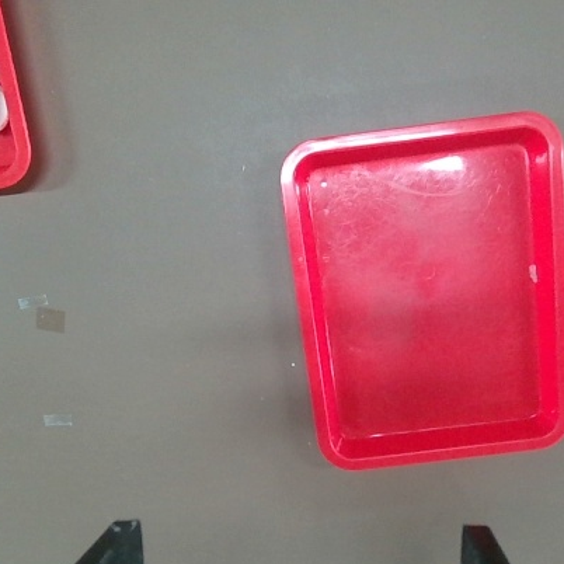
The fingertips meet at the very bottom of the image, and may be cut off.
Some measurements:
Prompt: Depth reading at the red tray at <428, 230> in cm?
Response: 54.2 cm

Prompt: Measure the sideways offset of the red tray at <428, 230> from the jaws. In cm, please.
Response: right: 10.0 cm

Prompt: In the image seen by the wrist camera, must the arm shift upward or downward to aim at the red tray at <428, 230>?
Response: up

